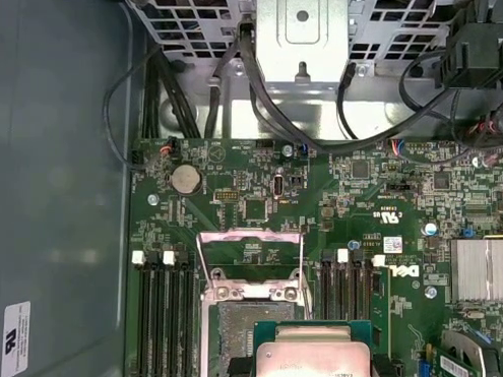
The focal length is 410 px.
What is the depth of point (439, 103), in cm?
27.1
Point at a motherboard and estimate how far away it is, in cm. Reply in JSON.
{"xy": [438, 253], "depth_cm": 28.1}
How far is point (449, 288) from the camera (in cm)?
28.0
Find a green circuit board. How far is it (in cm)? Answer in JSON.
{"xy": [366, 204], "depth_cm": 28.5}
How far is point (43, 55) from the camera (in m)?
0.186
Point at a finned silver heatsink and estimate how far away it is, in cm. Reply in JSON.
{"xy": [486, 265], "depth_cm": 27.2}
